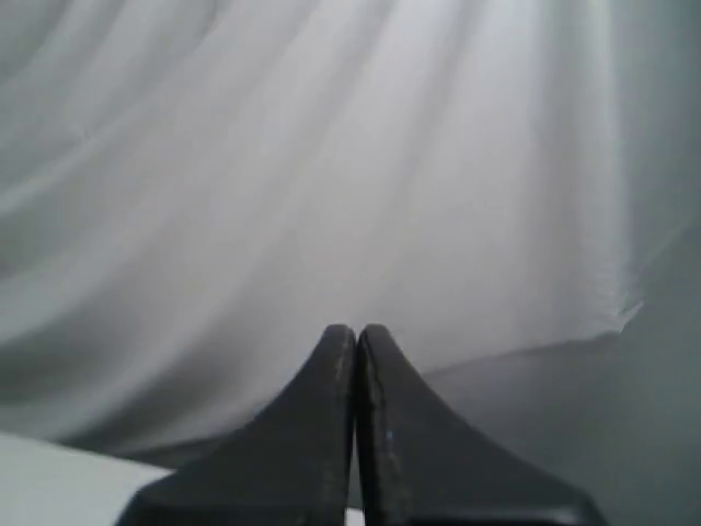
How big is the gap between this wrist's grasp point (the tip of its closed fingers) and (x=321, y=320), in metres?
0.738

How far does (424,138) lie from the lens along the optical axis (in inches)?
29.55

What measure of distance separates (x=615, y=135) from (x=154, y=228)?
691 millimetres

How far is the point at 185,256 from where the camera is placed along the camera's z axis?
2.911ft

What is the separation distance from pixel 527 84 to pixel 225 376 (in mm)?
657

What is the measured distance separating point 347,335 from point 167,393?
3.082 ft

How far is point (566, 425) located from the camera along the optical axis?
779 mm

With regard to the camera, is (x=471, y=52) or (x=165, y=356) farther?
(x=165, y=356)

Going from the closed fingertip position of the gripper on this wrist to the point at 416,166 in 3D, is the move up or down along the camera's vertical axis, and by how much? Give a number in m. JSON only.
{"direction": "up", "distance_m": 0.139}

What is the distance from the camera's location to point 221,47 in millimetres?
799

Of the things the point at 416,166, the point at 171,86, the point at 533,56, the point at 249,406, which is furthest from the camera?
the point at 249,406

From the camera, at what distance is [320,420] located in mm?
76

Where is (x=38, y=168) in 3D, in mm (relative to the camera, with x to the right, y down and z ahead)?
(-533, -124, 936)

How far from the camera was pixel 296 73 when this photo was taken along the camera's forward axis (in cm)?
77.9

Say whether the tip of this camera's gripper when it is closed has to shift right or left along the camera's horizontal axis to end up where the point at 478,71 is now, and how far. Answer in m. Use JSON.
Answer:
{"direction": "right", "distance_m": 0.168}

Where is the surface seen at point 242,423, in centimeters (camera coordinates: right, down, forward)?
(-18.2, 31.2, 92.6)

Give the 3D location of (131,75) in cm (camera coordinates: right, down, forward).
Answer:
(-34.3, -26.1, 85.9)

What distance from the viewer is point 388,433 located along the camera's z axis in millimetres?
73

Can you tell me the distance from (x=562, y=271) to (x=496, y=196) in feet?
0.437

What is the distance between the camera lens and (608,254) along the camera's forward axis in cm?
71.1

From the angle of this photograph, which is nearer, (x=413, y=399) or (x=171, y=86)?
(x=413, y=399)

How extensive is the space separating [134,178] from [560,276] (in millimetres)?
668

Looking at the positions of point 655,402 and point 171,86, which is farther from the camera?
point 171,86

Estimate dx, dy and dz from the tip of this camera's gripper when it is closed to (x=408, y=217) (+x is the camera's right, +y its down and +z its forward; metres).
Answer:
(0.083, -0.067, 0.657)

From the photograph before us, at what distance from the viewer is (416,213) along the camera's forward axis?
2.534ft

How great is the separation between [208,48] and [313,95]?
17.5 centimetres

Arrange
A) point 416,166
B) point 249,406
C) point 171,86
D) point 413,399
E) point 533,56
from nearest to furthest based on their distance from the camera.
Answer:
point 413,399
point 533,56
point 416,166
point 171,86
point 249,406
